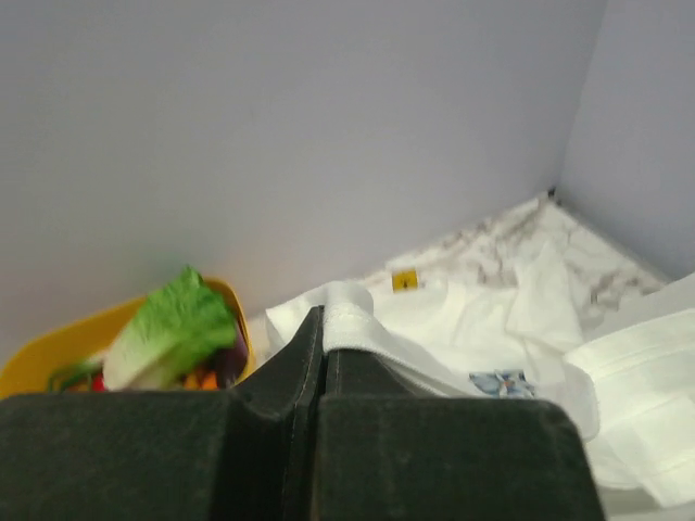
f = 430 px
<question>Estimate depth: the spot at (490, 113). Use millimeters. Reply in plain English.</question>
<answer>Measured from the camera, the spot at (490, 113) is 652 millimeters away.</answer>
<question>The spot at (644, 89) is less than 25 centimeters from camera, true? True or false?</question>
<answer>false</answer>
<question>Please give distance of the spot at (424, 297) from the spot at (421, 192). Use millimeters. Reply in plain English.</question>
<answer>In the real scene, the spot at (424, 297) and the spot at (421, 192) are separated by 173 millimeters, point to point.</answer>
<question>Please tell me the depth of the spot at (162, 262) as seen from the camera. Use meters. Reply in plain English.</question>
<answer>The camera is separated from the spot at (162, 262) by 0.572 meters.</answer>
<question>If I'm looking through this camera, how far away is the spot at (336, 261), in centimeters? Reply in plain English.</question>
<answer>The depth of the spot at (336, 261) is 71.2 centimeters.</answer>
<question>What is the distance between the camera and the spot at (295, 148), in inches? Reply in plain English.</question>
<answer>The depth of the spot at (295, 148) is 21.6 inches.</answer>
